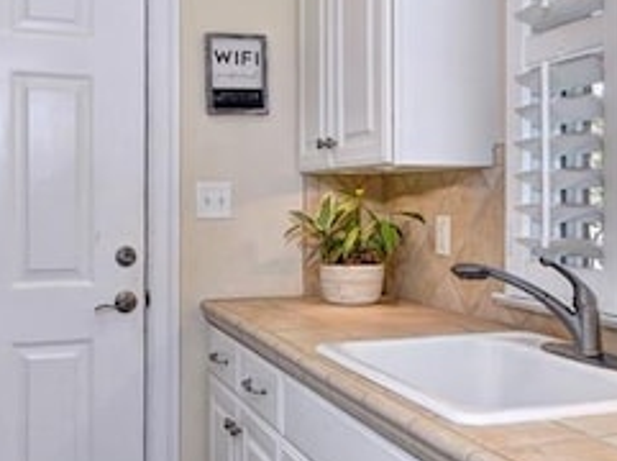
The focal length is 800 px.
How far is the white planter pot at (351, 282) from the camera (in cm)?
235.2
